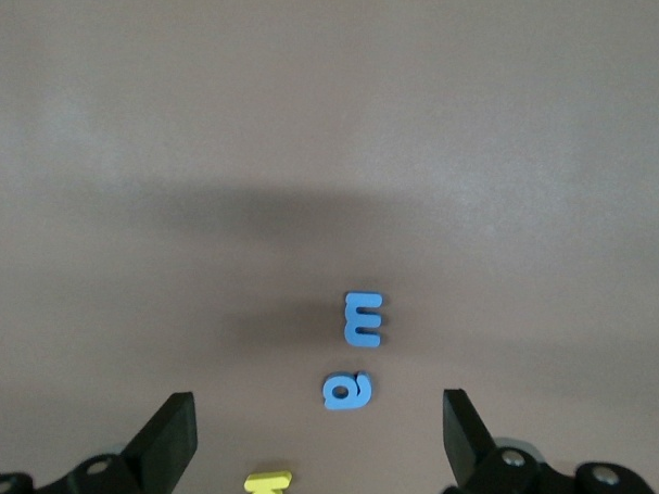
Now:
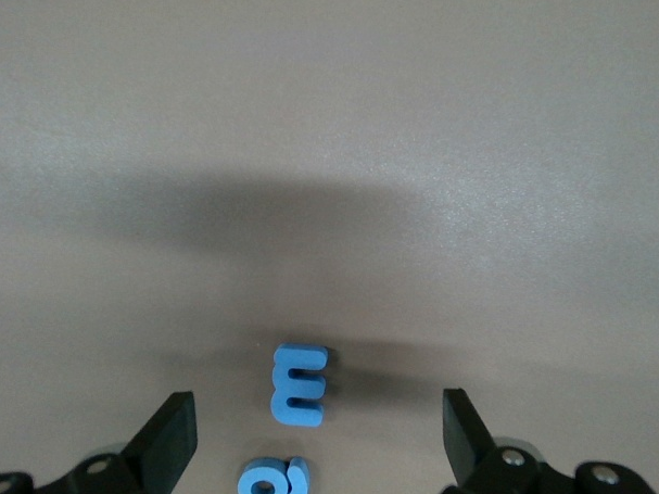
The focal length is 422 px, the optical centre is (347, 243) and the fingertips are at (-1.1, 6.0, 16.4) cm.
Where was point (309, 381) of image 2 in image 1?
[370, 315]
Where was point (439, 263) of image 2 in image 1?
[457, 231]
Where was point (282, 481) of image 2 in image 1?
[353, 386]
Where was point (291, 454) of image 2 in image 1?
[358, 368]
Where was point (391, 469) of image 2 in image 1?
[429, 377]
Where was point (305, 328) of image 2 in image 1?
[366, 279]
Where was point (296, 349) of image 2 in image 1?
[361, 293]
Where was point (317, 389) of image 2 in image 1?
[376, 320]
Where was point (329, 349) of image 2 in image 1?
[383, 293]
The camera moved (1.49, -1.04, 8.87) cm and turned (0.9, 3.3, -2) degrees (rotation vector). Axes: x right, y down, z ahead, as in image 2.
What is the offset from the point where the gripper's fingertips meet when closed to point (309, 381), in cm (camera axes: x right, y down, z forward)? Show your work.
Same point in image 1: (370, 315)
Lens distortion: small
Corrected for the turn = (370, 315) rotated by (-0.9, -3.3, 2) degrees = (343, 322)
Disparity in y = 322 − 381 = -59 px
Pixels from centre = 322 − 243 = 79 px
Depth = (focal length × move down − pixels from centre × move ahead) / disparity = (422 × (-1.04) − 79 × 8.87) / (-59) = (-438.88 − 700.73) / (-59) = -1139.61 / (-59) = 19.3 cm
Right of the camera = (x − centre x) × depth / focal length = (309 − 347) × 19.3 / 422 = -1.7 cm
Down from the camera = (y − centre y) × depth / focal length = (381 − 243) × 19.3 / 422 = 6.3 cm
Offset = (right, down, depth) − fingertips = (-1.7, 6.3, 19.3) − (-1.1, 6.0, 16.4) = (-0.6, 0.3, 2.9) cm
Between the fingers? no
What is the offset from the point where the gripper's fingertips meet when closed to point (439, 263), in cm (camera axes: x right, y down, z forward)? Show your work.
Same point in image 1: (457, 231)
Lens distortion: small
Corrected for the turn = (457, 231) rotated by (-0.9, -3.3, 2) degrees = (432, 241)
Disparity in y = 241 − 263 = -22 px
Pixels from centre = 241 − 243 = -2 px
Depth = (focal length × move down − pixels from centre × move ahead) / disparity = (422 × (-1.04) − (-2) × 8.87) / (-22) = (-438.88 − (-17.74)) / (-22) = -421.14 / (-22) = 19.1 cm
Right of the camera = (x − centre x) × depth / focal length = (439 − 347) × 19.1 / 422 = 4.2 cm
Down from the camera = (y − centre y) × depth / focal length = (263 − 243) × 19.1 / 422 = 0.9 cm
Offset = (right, down, depth) − fingertips = (4.2, 0.9, 19.1) − (-1.1, 6.0, 16.4) = (5.3, -5.1, 2.7) cm
Between the fingers? no
